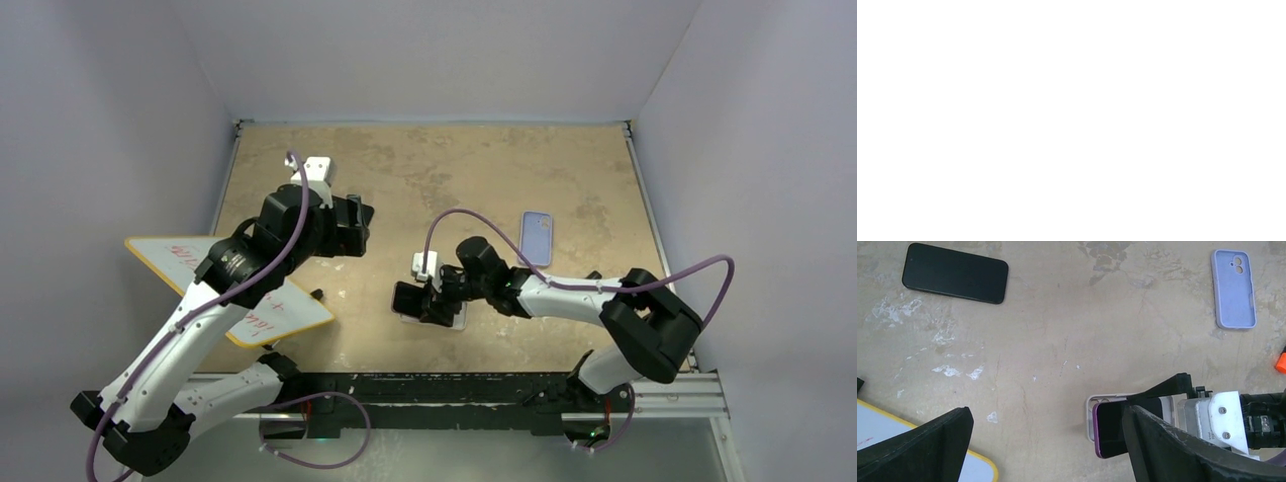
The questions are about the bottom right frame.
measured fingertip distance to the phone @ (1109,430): 203 millimetres
